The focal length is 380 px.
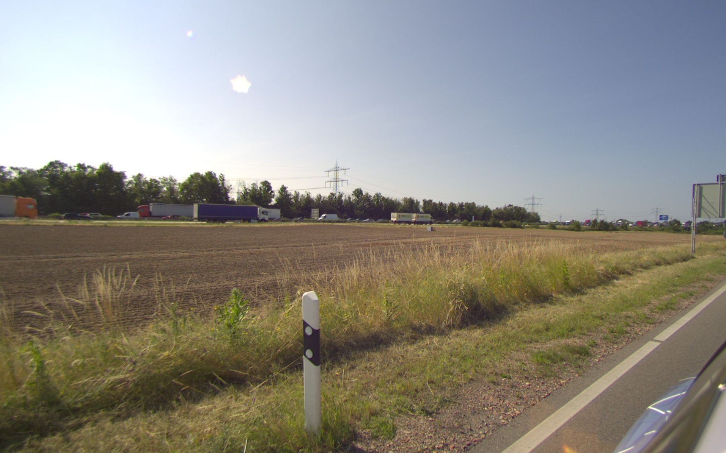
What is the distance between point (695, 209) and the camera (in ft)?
75.8

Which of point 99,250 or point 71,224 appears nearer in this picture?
point 99,250

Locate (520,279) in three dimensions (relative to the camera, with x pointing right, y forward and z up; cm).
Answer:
(352, 844, -113)

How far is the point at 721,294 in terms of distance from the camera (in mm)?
8641

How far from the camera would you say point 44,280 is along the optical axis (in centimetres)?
1258

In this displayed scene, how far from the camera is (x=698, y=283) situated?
1061 cm

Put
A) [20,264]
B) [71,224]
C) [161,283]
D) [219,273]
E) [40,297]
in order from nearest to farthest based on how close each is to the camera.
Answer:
[40,297] < [161,283] < [219,273] < [20,264] < [71,224]

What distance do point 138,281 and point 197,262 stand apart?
18.1ft

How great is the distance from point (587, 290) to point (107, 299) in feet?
40.8

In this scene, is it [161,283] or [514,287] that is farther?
[161,283]

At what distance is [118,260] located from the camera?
62.5 ft

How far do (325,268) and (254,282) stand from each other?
423 cm

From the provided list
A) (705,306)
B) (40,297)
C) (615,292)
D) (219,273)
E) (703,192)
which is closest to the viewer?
(705,306)

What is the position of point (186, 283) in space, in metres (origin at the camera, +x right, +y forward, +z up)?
(-6.01, 12.79, -1.85)

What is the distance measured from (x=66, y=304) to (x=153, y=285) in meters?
2.99

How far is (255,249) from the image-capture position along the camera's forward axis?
25.6 metres

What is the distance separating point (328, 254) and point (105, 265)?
443 inches

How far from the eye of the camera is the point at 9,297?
9911mm

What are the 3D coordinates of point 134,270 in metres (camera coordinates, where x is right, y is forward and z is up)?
(-9.32, 15.28, -1.72)

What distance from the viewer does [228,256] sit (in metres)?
21.9

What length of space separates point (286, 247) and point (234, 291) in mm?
16174

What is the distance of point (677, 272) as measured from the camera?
12548 millimetres

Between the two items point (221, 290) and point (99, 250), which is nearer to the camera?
point (221, 290)
